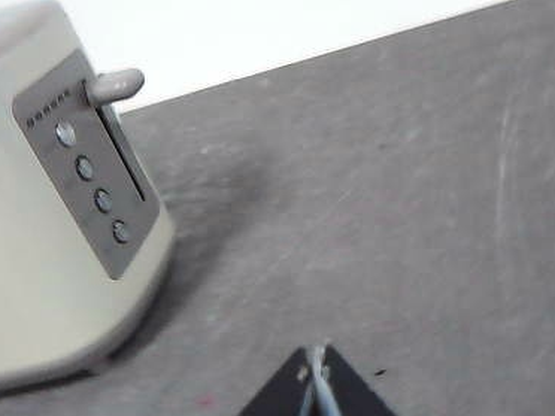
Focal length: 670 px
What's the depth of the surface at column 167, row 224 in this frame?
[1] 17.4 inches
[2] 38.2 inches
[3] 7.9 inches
1

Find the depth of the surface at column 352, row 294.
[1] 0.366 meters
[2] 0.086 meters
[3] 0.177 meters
1

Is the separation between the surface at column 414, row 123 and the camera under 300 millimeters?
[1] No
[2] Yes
1

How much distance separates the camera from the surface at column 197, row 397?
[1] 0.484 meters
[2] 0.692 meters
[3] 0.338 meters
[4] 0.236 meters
3

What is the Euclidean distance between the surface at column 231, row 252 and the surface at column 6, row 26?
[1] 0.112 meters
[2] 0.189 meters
2

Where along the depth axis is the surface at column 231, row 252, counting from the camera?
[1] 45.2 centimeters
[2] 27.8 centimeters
1

